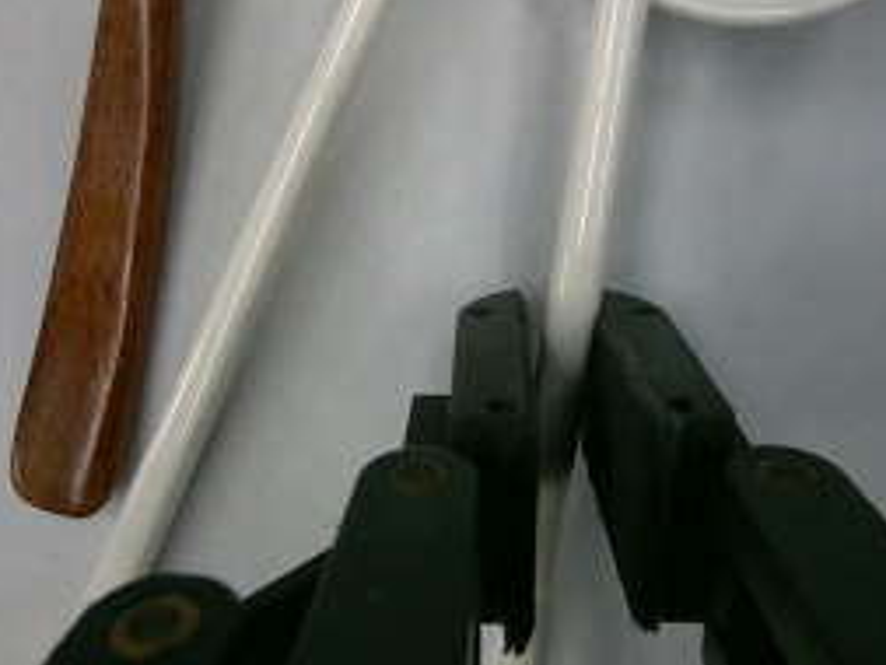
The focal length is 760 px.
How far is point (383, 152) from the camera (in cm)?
11.0
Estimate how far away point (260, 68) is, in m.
0.110
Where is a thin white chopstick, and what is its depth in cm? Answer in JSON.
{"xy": [222, 337], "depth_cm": 11.6}
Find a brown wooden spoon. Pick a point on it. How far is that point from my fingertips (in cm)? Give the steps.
Where the fingertips would meet: at (557, 352), depth ≈ 11.4 cm
Brown wooden spoon: at (78, 407), depth ≈ 11.5 cm
Forward = object depth - fingertip depth = 11.5 - 11.4 = 0.1 cm
Right of the fingertips ≈ -7.3 cm
Down from the fingertips ≈ 0.9 cm
Total distance = sqrt(forward^2 + right^2 + down^2) = sqrt(0.1^2 + (-7.3)^2 + 0.9^2) = 7.4 cm
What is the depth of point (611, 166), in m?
0.105
